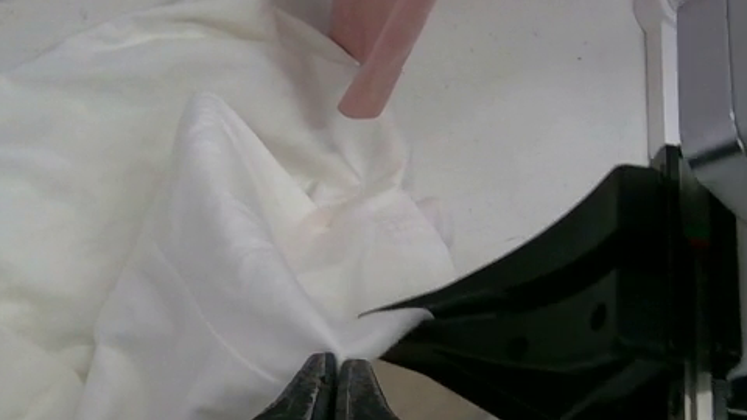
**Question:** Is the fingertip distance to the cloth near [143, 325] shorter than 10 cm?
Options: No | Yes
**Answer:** No

